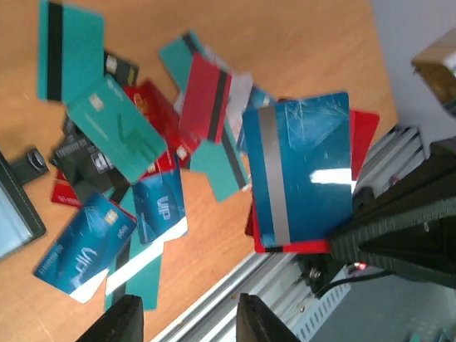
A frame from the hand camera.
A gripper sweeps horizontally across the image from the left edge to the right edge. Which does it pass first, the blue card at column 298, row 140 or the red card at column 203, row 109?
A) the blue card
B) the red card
B
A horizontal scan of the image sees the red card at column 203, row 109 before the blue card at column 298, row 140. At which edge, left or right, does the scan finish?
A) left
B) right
B
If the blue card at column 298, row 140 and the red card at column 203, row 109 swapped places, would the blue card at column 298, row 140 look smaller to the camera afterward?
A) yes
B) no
A
